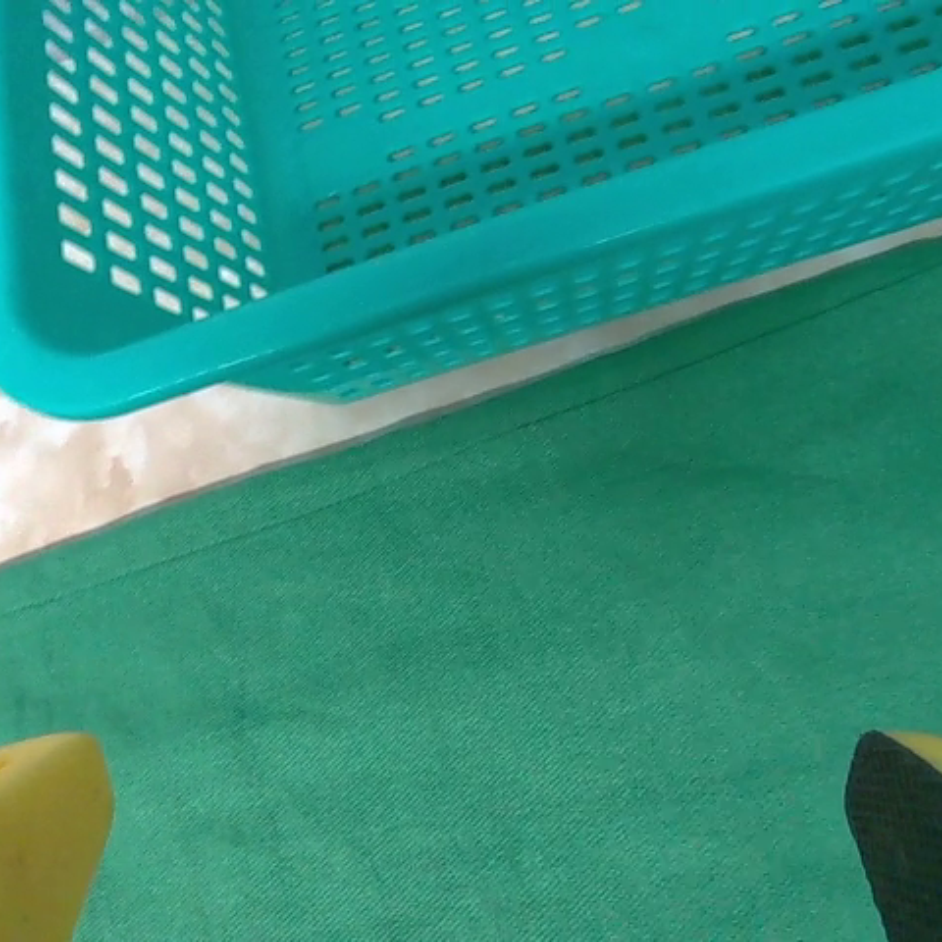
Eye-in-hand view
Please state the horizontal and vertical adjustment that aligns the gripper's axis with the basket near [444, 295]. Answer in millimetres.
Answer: Aligning the claw with the basket near [444, 295] in the gripper's frame takes 7 mm to the left and 41 mm up.
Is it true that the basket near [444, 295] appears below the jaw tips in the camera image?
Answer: No.
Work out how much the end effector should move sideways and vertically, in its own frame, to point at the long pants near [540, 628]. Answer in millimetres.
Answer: Move 17 mm to the right and 63 mm down.
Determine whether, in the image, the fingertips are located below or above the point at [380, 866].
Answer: The fingertips appear above the point at [380, 866] in the image.
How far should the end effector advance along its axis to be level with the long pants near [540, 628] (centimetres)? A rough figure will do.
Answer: About 11 cm, forward only.
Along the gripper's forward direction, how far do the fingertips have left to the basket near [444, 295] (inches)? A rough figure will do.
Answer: 3 in more.
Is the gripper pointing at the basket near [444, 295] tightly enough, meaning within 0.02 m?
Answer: no
